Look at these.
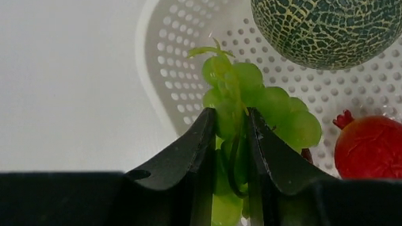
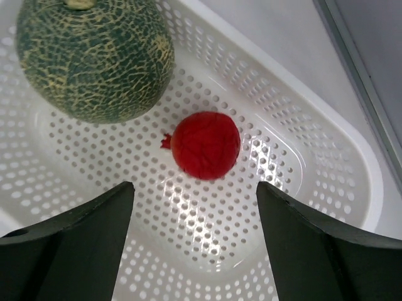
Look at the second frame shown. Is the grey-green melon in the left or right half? Left
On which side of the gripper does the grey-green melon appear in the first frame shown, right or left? Right
